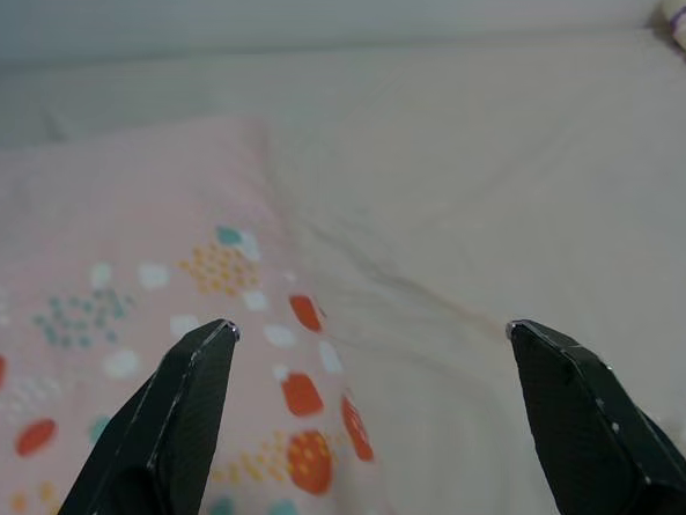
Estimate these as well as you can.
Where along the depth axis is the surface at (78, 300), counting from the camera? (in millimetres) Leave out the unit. 308
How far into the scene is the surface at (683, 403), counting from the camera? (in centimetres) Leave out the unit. 39.4
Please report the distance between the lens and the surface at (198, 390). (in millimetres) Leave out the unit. 87
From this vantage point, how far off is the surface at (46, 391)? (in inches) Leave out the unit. 10.3
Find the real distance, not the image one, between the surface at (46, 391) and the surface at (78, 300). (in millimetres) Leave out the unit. 66
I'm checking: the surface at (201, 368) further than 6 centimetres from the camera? Yes.
